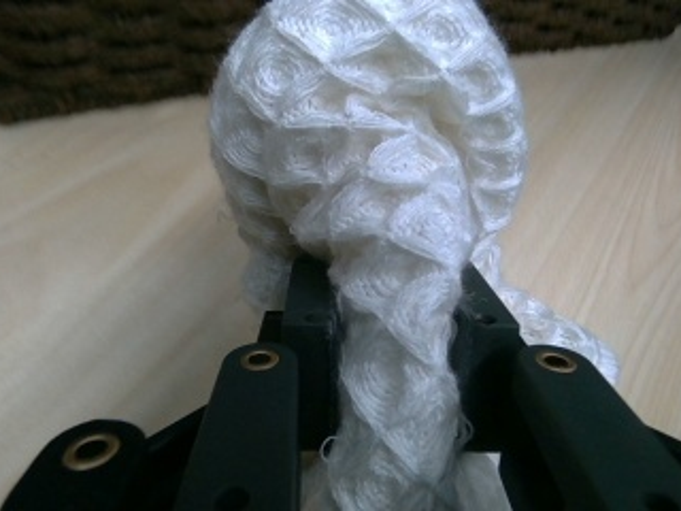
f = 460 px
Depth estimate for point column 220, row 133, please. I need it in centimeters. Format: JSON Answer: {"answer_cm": 7.9}
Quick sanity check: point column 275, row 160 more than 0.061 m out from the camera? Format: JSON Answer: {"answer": true}
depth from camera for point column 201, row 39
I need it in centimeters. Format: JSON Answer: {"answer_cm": 17.8}
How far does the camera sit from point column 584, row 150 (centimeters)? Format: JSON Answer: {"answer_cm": 22.8}
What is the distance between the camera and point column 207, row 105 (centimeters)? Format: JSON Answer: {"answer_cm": 19.8}
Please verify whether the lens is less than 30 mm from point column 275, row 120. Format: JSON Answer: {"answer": false}
